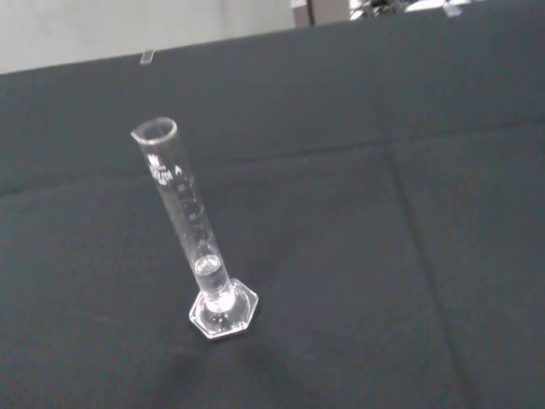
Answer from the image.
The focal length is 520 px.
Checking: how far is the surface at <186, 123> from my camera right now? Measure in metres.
0.702 metres
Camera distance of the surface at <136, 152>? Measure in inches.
26.3 inches
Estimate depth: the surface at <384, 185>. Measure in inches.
21.8 inches
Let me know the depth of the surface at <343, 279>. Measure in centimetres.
46.9 centimetres
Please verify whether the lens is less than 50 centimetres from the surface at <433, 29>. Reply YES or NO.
NO
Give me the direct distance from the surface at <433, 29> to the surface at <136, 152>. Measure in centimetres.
47.8 centimetres
